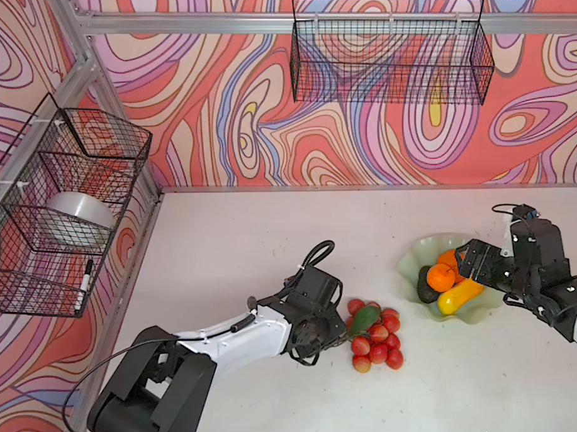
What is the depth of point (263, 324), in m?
0.613
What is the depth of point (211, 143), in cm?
117.1
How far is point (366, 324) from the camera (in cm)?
89.1
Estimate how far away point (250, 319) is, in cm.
59.7
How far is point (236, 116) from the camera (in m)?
1.118
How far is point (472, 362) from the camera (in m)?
0.924
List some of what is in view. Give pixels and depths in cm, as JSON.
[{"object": "small orange tangerine with stem", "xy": [440, 278], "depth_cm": 96.2}, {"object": "dark fake avocado", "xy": [426, 294], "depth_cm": 97.7}]
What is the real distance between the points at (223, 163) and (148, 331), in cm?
78.7
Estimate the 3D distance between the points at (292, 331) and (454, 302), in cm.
43.0
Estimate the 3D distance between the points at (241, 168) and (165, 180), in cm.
21.6
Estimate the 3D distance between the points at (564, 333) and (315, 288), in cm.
36.5
